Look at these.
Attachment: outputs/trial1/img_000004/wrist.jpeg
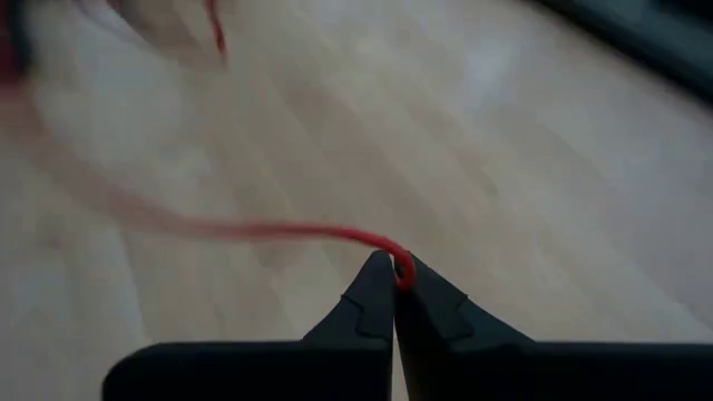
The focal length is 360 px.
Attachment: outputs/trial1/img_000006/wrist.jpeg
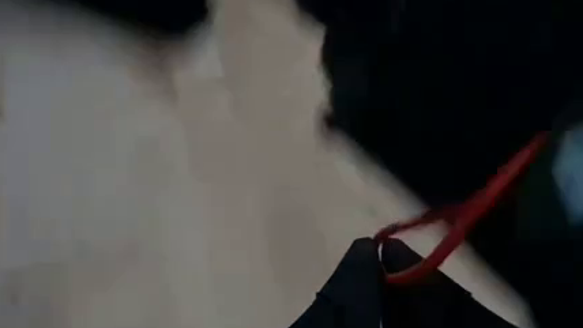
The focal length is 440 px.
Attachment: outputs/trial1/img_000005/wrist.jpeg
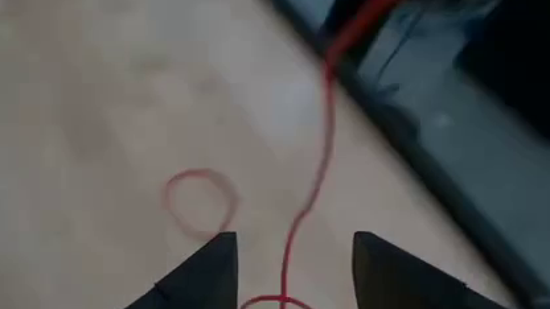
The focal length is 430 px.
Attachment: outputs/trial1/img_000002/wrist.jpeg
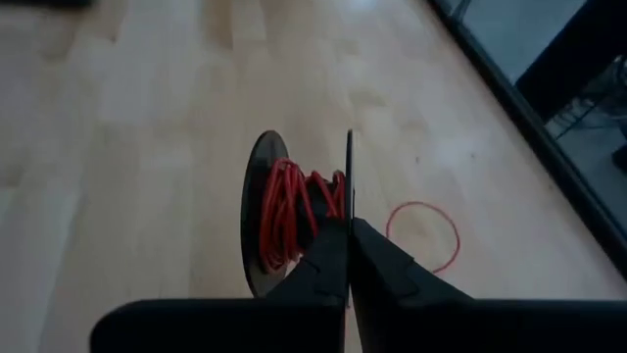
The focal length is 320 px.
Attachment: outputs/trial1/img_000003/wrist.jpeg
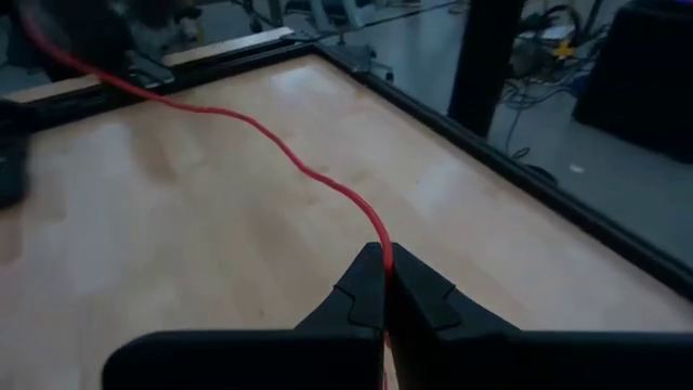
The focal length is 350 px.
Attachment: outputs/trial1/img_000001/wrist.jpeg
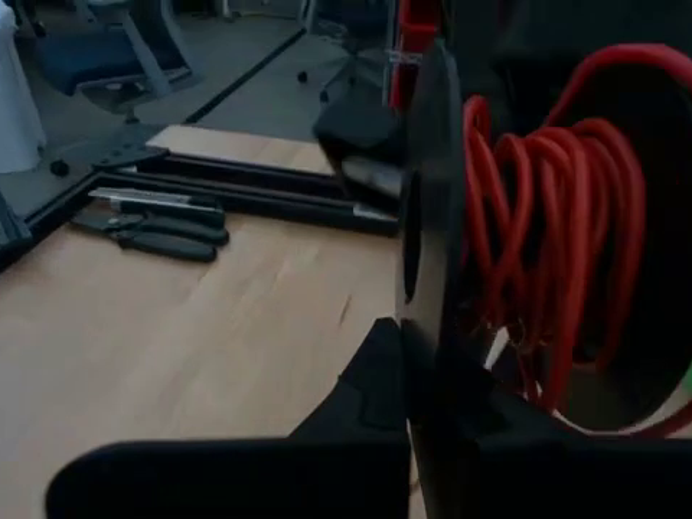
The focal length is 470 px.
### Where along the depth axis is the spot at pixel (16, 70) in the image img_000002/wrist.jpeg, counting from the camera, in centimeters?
Close to 31.3 centimetres.

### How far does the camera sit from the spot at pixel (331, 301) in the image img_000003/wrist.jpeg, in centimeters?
6.8 centimetres, roughly.

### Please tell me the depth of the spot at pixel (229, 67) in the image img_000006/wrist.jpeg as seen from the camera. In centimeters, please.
Its depth is about 41.9 centimetres.

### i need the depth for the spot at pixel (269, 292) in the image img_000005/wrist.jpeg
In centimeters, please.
Close to 33.0 centimetres.

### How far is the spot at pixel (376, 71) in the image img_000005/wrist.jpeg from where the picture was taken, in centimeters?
195.8 centimetres, roughly.

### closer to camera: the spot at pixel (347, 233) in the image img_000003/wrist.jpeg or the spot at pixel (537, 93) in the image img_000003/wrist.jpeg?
Pretty sure it's the spot at pixel (347, 233) in the image img_000003/wrist.jpeg.

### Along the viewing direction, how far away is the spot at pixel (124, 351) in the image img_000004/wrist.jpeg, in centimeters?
It's roughly 23.9 centimetres from the lens.

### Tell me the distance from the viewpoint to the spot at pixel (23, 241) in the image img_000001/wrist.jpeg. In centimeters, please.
The spot at pixel (23, 241) in the image img_000001/wrist.jpeg sits about 41.6 centimetres away.

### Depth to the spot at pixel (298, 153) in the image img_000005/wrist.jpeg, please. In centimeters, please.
Roughly 42.8 centimetres from the viewpoint.

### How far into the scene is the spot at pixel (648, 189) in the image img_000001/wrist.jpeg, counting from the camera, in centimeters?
Depth: 8.6 centimetres.

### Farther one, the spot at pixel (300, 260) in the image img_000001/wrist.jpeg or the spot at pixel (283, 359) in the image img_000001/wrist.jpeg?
The more distant is the spot at pixel (300, 260) in the image img_000001/wrist.jpeg.

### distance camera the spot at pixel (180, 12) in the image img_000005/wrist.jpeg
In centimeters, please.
Roughly 50.9 centimetres from the viewpoint.

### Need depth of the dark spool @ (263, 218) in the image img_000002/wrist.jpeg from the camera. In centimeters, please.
12.2 centimetres or so.

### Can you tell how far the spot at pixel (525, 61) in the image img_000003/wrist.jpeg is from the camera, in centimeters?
Looks like 232.9 centimetres.

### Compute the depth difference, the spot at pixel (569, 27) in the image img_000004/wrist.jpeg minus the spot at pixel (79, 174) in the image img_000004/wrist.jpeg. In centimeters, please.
Around 6.2 centimetres, I think.

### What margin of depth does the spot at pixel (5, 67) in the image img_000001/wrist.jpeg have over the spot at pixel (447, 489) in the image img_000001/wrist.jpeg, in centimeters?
I'd say 181.6 centimetres.

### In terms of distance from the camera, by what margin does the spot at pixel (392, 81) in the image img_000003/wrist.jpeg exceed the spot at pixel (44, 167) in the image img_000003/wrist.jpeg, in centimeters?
About 193.9 centimetres further away.

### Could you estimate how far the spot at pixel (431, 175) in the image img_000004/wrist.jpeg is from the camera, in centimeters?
The camera is 29.8 centimetres from the spot at pixel (431, 175) in the image img_000004/wrist.jpeg.

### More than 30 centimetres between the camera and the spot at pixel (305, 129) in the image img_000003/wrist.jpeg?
Yep.

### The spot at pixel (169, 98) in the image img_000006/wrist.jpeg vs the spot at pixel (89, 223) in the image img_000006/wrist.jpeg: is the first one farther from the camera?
Yep.

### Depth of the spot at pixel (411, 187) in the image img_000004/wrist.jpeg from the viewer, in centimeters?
29.3 centimetres from the camera.

